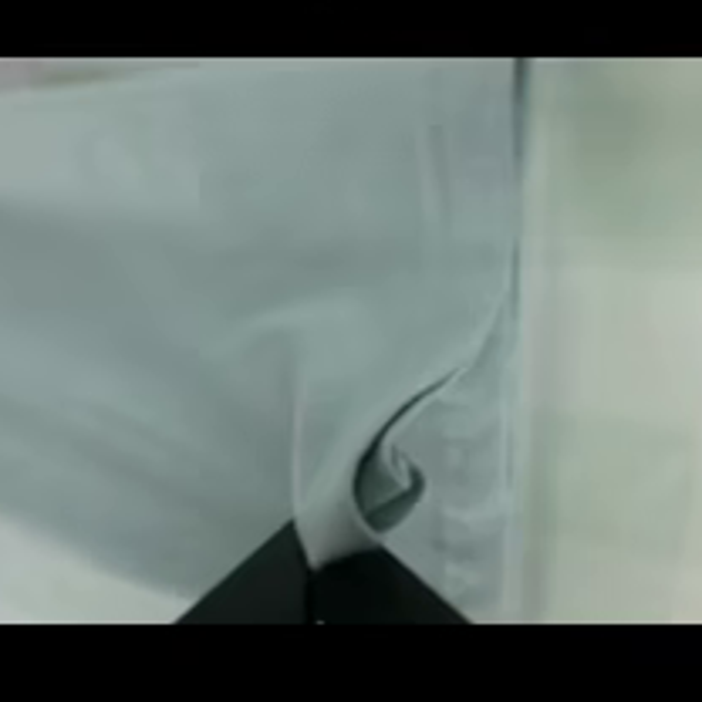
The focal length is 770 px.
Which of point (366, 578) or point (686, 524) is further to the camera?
point (686, 524)

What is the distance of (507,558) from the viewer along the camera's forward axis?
9.65 inches

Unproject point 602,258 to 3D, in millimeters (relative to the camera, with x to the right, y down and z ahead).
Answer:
(62, -23, 196)

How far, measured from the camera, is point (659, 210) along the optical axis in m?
0.185

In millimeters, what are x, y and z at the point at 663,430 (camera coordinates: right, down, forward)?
(81, 21, 206)

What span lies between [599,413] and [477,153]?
77 mm

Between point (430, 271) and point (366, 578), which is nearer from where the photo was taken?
point (366, 578)

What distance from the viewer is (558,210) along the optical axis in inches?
7.73

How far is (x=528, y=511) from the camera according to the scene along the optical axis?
0.234 meters

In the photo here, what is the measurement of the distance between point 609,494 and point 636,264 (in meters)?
0.067

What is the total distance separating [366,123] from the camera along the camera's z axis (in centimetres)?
21.0

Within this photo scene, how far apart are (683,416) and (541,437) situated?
0.038 m

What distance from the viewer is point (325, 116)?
0.214m

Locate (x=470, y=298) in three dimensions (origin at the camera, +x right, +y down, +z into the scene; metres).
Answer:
(0.033, -0.014, 0.218)

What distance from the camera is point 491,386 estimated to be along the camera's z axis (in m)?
0.224

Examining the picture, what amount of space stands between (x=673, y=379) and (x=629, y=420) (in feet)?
0.054

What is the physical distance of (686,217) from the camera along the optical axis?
18.4 centimetres

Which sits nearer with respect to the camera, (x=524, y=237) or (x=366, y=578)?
(x=366, y=578)

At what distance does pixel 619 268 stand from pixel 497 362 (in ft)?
0.138

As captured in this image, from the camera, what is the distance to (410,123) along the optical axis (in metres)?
0.206

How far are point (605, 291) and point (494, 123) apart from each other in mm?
50
